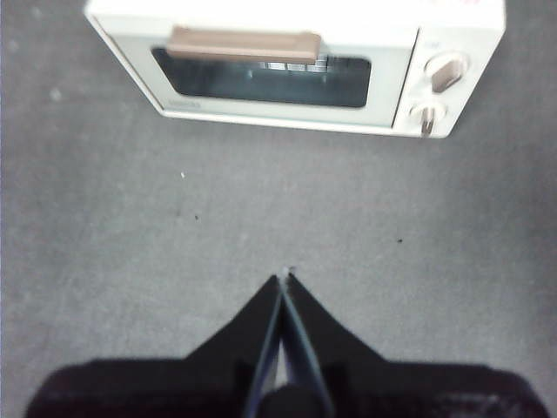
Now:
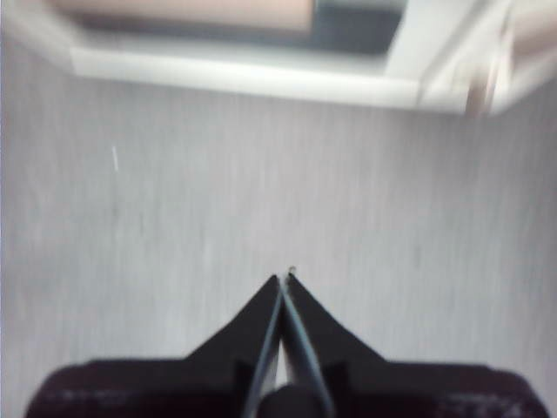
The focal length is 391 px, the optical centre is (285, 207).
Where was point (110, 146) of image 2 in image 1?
[178, 168]
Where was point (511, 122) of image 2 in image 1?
[461, 152]
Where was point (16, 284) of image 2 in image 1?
[96, 264]
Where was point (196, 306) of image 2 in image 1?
[230, 280]
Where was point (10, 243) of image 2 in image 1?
[97, 234]
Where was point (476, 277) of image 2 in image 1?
[444, 260]
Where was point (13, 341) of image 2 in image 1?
[86, 308]
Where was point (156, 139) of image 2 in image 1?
[210, 164]
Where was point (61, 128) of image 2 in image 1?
[145, 156]
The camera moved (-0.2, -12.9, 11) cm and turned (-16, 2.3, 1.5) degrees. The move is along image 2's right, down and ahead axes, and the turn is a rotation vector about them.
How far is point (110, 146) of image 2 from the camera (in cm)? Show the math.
Same point in image 1: (178, 168)
Lens distortion: small
Corrected for the turn = (178, 168) rotated by (16, -2.3, -1.5) degrees = (150, 54)
Disparity in y = 54 - 146 = -92 px
Pixels from centre = 54 - 207 = -153 px
Depth = (focal length * move down - pixels from centre * move ahead) / disparity = (391 * (-12.9) - (-153) * 11) / (-92) = (-5043.9 - (-1683)) / (-92) = -3360.9 / (-92) = 36.5 cm
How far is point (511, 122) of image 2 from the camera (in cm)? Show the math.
Same point in image 1: (461, 152)
Lens distortion: small
Corrected for the turn = (461, 152) rotated by (16, -2.3, -1.5) degrees = (453, 30)
Disparity in y = 30 - 122 = -92 px
Pixels from centre = 30 - 207 = -177 px
Depth = (focal length * move down - pixels from centre * move ahead) / disparity = (391 * (-12.9) - (-177) * 11) / (-92) = (-5043.9 - (-1947)) / (-92) = -3096.9 / (-92) = 33.7 cm
